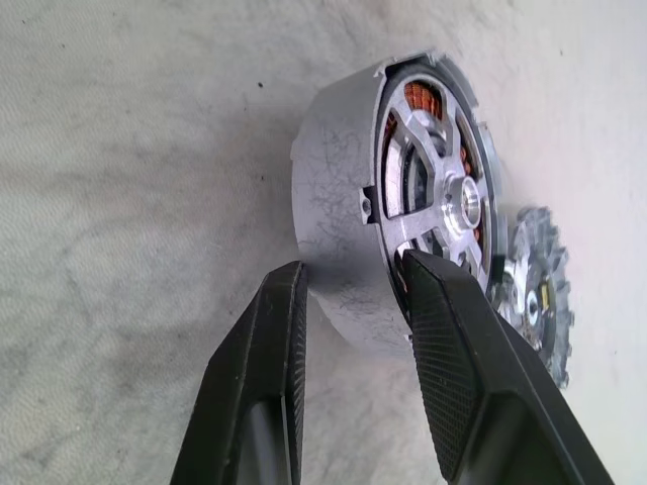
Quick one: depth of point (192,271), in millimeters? 105 mm, roughly.
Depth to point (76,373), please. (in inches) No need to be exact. 3 in from the camera.
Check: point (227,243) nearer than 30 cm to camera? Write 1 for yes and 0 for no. 1
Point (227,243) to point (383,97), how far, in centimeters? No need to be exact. About 6 cm.
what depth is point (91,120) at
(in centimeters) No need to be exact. It's about 9 cm away.
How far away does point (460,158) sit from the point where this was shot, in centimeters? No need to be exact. 13 cm or so.
